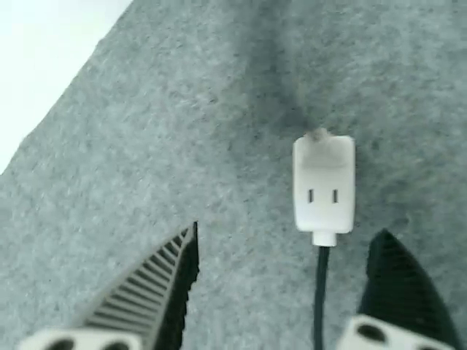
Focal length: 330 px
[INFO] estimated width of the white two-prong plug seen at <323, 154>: 0.03 meters
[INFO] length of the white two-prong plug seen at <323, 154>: 0.06 meters
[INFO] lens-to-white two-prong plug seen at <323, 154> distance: 0.17 meters
